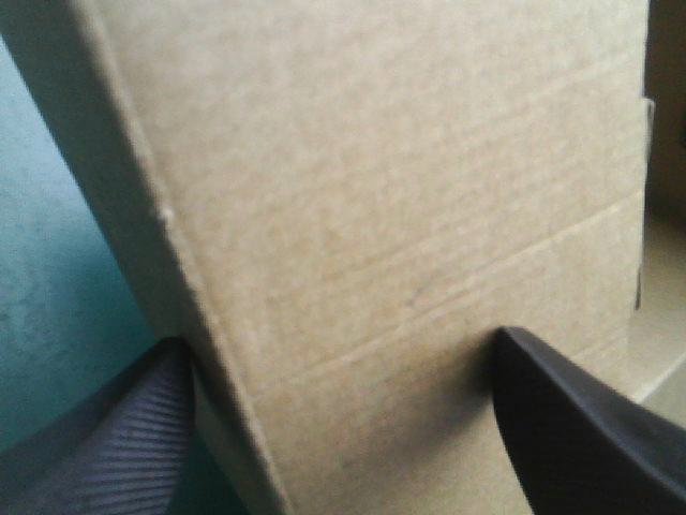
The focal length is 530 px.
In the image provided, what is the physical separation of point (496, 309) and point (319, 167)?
0.181 feet

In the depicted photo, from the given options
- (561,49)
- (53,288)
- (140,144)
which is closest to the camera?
(140,144)

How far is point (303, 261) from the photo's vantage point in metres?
0.090

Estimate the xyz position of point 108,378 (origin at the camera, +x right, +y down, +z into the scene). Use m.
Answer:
(-0.128, 0.082, 0.298)

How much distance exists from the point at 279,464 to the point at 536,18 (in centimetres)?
9.5

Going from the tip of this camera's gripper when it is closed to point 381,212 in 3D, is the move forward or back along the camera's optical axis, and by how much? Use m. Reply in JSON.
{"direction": "back", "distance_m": 0.026}

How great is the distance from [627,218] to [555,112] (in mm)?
39

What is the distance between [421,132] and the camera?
0.093 metres

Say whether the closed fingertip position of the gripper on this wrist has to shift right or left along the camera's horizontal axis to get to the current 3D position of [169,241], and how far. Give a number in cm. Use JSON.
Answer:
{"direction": "left", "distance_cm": 2.7}

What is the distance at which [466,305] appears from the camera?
0.365ft

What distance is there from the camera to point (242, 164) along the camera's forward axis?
80 mm

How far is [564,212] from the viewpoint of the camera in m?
0.116

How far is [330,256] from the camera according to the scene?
0.092m

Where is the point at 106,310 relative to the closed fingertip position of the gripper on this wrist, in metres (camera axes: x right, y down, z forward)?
(-0.135, 0.014, 0.187)

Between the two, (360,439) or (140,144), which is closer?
(140,144)

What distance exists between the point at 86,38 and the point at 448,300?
0.078 meters

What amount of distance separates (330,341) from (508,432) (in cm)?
4.5

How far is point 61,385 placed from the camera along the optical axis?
0.288 metres

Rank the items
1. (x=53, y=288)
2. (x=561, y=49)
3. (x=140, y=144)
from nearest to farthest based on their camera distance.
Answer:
1. (x=140, y=144)
2. (x=561, y=49)
3. (x=53, y=288)

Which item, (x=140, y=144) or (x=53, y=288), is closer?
(x=140, y=144)

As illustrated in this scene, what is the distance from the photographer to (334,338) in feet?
0.322

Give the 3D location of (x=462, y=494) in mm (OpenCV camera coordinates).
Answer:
(31, 65, 132)

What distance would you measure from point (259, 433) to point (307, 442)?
11mm

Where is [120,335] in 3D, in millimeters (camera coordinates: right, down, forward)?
(-126, 60, 307)

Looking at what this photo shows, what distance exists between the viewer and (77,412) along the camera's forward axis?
8.5cm

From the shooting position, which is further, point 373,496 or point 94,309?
point 94,309

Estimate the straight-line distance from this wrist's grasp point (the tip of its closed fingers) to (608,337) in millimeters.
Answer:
72
